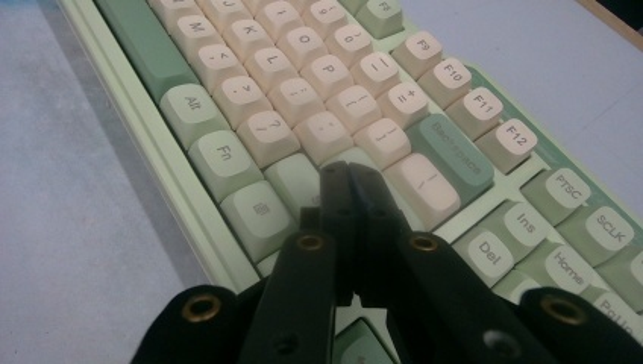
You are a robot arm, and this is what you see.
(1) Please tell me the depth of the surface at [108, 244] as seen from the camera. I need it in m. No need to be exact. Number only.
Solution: 0.11
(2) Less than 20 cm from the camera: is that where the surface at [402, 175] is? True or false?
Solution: True
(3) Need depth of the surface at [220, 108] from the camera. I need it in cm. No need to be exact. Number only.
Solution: 12
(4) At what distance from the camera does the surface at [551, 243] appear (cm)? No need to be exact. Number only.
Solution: 12
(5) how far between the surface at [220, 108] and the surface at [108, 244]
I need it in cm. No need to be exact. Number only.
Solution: 6
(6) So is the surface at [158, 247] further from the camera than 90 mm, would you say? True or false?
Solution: True
